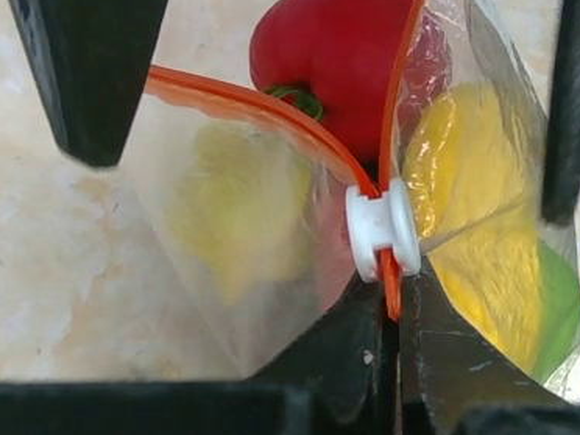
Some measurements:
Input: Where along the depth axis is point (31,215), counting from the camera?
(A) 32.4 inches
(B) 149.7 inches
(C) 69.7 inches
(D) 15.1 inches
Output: (D) 15.1 inches
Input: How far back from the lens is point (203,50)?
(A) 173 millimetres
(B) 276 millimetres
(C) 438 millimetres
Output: (C) 438 millimetres
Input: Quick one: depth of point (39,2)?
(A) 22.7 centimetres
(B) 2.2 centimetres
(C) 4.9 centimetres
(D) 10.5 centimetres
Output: (D) 10.5 centimetres
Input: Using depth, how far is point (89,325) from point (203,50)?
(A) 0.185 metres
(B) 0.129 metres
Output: (A) 0.185 metres
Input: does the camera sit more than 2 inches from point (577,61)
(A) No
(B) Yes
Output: (B) Yes
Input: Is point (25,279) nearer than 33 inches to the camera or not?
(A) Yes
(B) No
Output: (A) Yes
